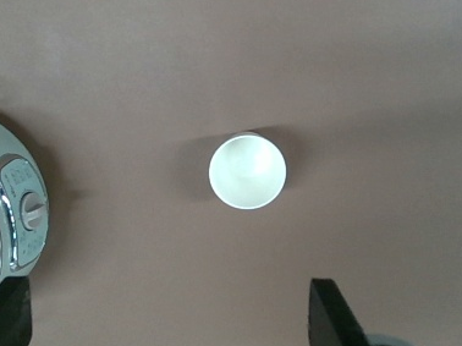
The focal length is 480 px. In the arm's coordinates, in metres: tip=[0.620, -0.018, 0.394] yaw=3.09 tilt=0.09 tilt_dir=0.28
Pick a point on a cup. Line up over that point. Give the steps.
Cup: pixel (248, 165)
Going straight down, the gripper lands at: (217, 148)
Gap right in the image ~ 0.033 m
Gap up in the image ~ -0.031 m
Image right, in the arm's axes = (cos(yaw), sin(yaw)) = (cos(3.09), sin(3.09)) = (-0.999, 0.052)
Image up, in the arm's axes = (-sin(yaw), cos(yaw)) = (-0.052, -0.999)
Move = gap right * image right + gap up * image up = 0.033 * (-0.999, 0.052) + (-0.031) * (-0.052, -0.999) = (-0.031, 0.033) m
Target = tip + move = (0.620, -0.018) + (-0.031, 0.033) = (0.589, 0.015) m
Distance to move = sqrt((-0.031)**2 + 0.033**2) = 0.045 m
Lined up before moving (within 0.02 m)? 0.045 >= 0.02, so no
